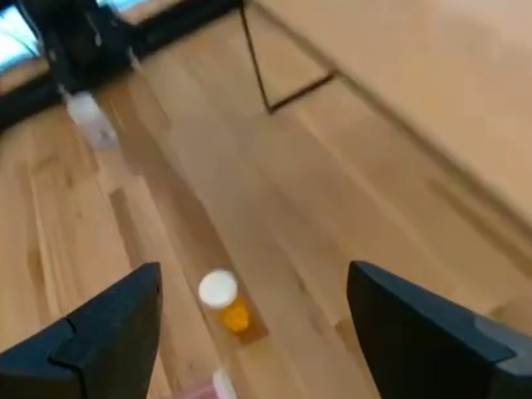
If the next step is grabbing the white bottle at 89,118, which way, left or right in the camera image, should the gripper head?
Left.
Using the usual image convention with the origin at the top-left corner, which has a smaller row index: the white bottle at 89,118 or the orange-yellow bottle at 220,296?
The white bottle.
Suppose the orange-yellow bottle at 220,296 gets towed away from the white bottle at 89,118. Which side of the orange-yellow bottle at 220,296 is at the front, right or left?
Right.
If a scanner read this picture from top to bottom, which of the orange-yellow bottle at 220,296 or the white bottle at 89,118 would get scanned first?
The white bottle.
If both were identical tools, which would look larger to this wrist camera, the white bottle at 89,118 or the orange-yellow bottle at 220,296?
The orange-yellow bottle.
